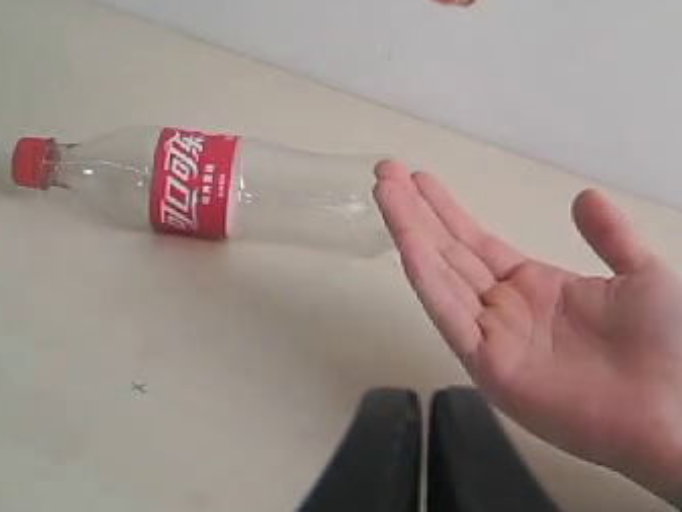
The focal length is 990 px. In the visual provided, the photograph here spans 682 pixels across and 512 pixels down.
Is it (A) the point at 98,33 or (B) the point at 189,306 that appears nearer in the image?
(B) the point at 189,306

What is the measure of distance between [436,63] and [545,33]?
97 millimetres

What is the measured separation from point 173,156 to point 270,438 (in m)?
0.190

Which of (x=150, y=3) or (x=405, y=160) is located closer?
(x=405, y=160)

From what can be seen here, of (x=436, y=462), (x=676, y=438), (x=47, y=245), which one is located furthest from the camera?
(x=47, y=245)

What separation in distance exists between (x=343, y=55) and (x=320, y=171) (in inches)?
9.00

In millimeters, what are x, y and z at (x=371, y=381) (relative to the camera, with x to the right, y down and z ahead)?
(16, 66, 533)

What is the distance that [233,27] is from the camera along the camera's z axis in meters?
0.870

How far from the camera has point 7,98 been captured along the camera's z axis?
29.64 inches

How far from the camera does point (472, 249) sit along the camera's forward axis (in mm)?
428

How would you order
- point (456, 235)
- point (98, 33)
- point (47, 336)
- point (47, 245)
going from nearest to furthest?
point (456, 235) < point (47, 336) < point (47, 245) < point (98, 33)

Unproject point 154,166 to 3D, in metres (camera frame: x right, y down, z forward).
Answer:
(-0.109, -0.053, 0.596)

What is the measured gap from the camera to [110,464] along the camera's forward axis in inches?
18.42

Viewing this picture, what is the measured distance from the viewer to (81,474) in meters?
0.462

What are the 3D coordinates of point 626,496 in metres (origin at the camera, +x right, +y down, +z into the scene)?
(0.138, 0.116, 0.485)

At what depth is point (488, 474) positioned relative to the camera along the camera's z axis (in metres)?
0.094

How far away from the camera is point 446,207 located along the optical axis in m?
0.441

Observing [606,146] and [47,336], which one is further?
[606,146]

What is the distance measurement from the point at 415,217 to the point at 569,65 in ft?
1.162

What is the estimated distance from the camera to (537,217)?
700mm

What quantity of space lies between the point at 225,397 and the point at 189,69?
0.400 meters

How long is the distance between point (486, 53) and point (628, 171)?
140mm

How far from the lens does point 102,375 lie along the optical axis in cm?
51.5
